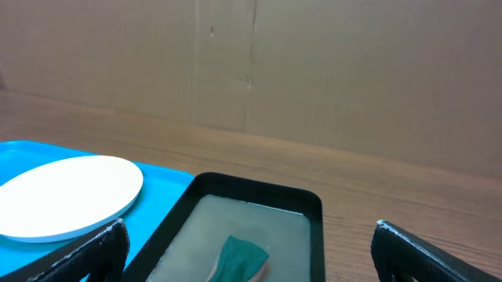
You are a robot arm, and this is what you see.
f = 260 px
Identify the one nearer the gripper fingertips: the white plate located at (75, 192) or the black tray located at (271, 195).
the black tray

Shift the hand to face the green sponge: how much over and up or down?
0.7cm to the left, then 17.6cm down

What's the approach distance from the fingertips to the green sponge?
13.8cm

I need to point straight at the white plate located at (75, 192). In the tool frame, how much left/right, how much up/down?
26.1cm to the left, then 15.7cm down

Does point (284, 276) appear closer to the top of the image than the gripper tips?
no

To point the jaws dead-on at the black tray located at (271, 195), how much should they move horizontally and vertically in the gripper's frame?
3.2cm to the right, then 16.5cm down

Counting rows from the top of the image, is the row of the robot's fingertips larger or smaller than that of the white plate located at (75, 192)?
larger

